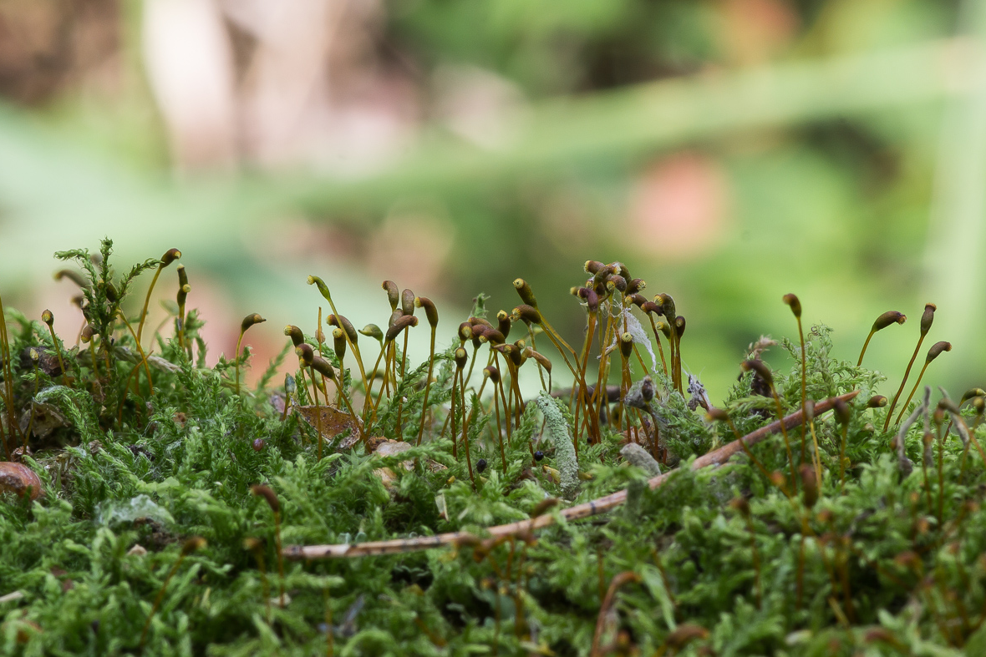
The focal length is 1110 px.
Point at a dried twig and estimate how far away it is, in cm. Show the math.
Location: (545, 522)
Opposite edges: (283, 554), (859, 391)
Apparent span = sqrt((859 - 283)^2 + (554 - 391)^2) = 599 px
Physical span ≈ 4.4 cm
Distance = focal length * physical span / apparent span = 1110 * 4.4 / 599 = 8.2 cm
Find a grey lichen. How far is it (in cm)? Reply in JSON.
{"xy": [561, 444], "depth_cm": 9.2}
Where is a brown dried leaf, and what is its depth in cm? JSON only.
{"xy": [1, 479], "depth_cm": 8.8}
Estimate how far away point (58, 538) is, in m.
0.085
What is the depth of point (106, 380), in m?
0.104
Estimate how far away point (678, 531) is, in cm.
8.2
